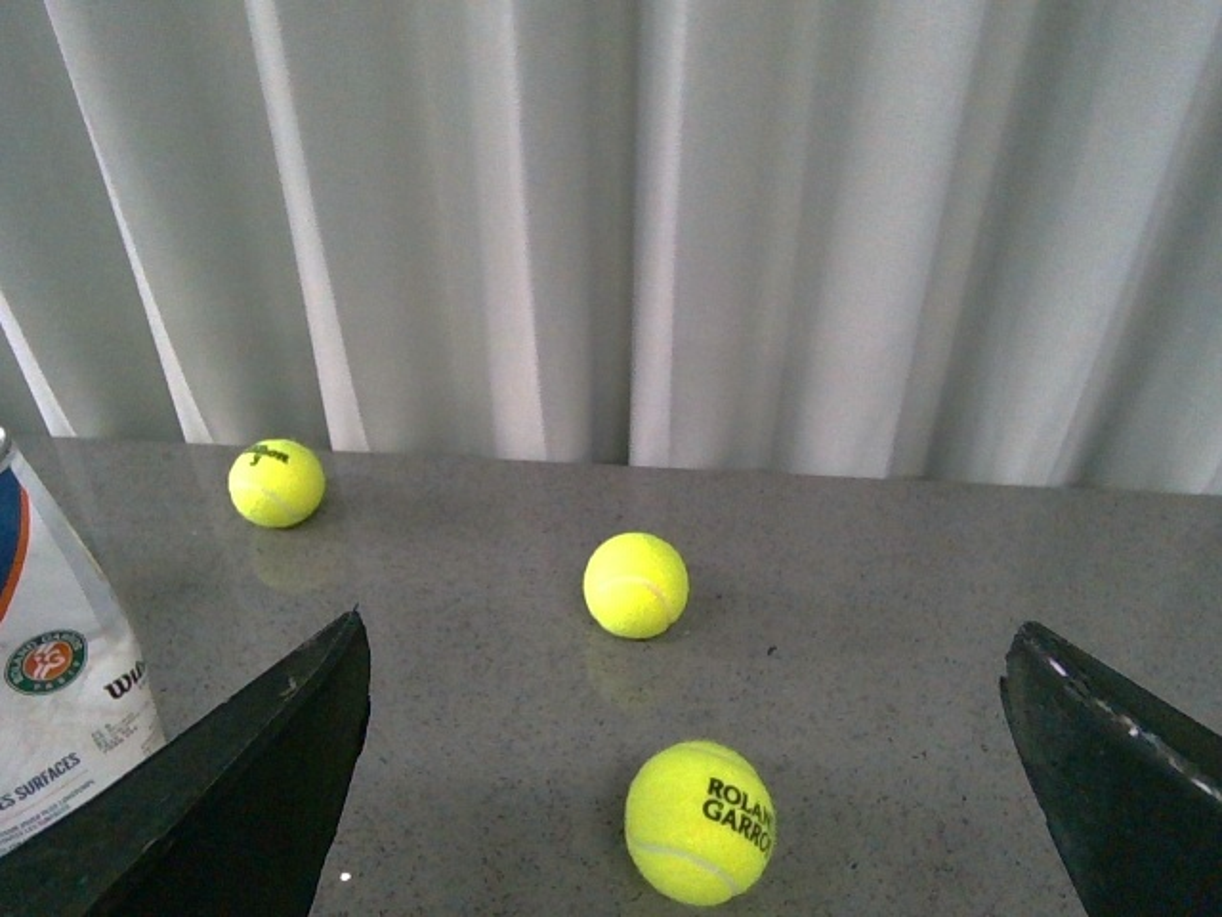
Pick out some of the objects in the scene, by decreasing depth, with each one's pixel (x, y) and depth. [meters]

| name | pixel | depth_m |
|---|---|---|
| yellow tennis ball | [273, 482] | 0.556 |
| yellow tennis ball | [634, 585] | 0.460 |
| yellow tennis ball | [701, 828] | 0.315 |
| white plastic bag | [77, 703] | 0.262 |

